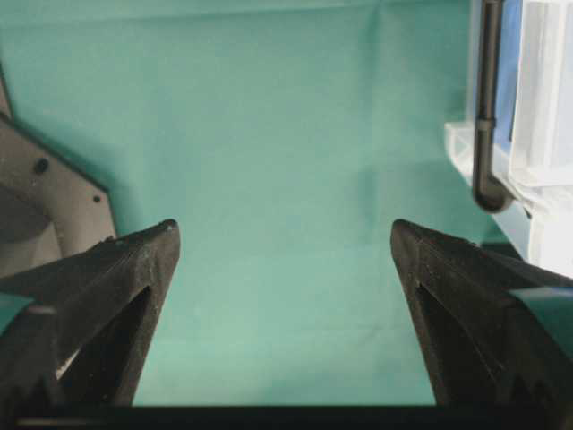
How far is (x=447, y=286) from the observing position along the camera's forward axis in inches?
4.75

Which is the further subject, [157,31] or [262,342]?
[262,342]

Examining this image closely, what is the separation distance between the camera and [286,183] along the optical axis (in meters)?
0.399

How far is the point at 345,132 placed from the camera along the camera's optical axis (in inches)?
15.12

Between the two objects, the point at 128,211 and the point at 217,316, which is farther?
the point at 217,316

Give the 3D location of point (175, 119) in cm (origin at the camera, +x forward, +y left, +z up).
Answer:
(37.7, 6.7, 6.0)

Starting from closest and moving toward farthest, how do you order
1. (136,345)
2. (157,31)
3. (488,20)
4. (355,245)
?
(136,345), (488,20), (157,31), (355,245)

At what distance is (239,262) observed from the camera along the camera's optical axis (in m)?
0.425

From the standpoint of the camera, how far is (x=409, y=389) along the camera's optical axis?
0.482 metres

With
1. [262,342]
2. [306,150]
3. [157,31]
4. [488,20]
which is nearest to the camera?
[488,20]

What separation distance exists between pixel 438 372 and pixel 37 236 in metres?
0.331

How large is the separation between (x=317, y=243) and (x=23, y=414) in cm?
34.1

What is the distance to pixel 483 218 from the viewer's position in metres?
0.415

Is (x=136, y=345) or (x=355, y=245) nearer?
(x=136, y=345)

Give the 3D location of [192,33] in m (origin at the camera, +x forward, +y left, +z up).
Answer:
(0.354, 0.053, 0.110)

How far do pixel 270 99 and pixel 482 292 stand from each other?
28.5 cm

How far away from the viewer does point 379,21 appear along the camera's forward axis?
354 millimetres

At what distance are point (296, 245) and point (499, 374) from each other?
31.8 centimetres

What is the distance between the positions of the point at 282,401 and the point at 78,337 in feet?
1.348

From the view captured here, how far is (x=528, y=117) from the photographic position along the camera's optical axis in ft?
0.730

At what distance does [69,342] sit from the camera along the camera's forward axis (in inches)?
3.83

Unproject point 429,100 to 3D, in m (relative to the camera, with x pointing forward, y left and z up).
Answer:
(0.376, -0.100, 0.073)

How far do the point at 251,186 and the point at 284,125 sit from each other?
0.049 metres
